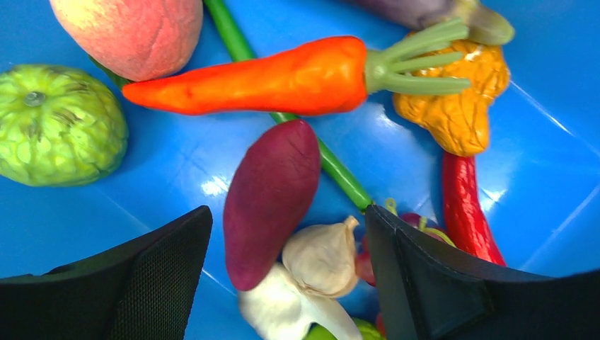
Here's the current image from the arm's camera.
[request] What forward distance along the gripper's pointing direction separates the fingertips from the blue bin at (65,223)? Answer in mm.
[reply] about 41 millimeters
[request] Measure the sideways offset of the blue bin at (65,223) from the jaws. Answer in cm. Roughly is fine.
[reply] 18 centimeters to the left
